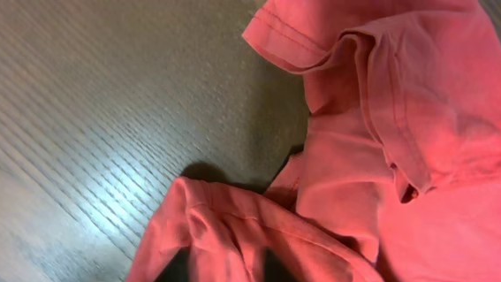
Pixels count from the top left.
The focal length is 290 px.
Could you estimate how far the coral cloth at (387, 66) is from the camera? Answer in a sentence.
The coral cloth is at a depth of 0.145 m.
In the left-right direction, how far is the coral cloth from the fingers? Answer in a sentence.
Lining my fingers up with the coral cloth takes a sideways move of 0.083 m right.
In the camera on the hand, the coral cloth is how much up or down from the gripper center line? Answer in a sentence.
In the tool frame, the coral cloth's up/down displacement from the approach line is 0.051 m up.
